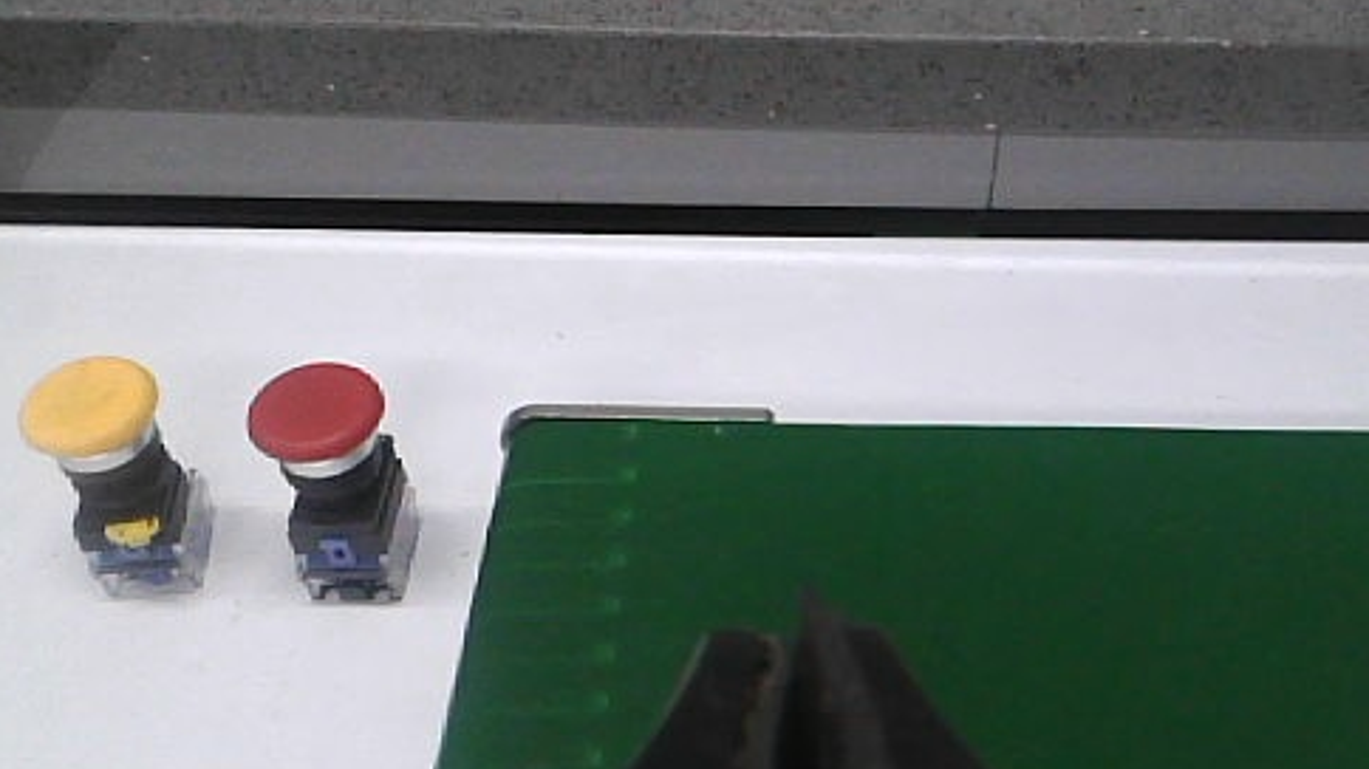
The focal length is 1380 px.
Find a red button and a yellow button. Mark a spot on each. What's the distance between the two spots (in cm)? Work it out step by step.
Red button: pixel (312, 414), depth ≈ 40.2 cm
Yellow button: pixel (91, 405), depth ≈ 40.4 cm
Offset in the image plane ≈ 6.4 cm
Depth offset = 40.4 - 40.2 = 0.2 cm
Straight-line distance = √(offset in the image plane² + depth offset²) = √(6.4² + 0.2²) = 6.4 cm
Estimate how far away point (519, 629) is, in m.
0.360
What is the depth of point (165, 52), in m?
0.518
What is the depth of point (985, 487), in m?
0.391
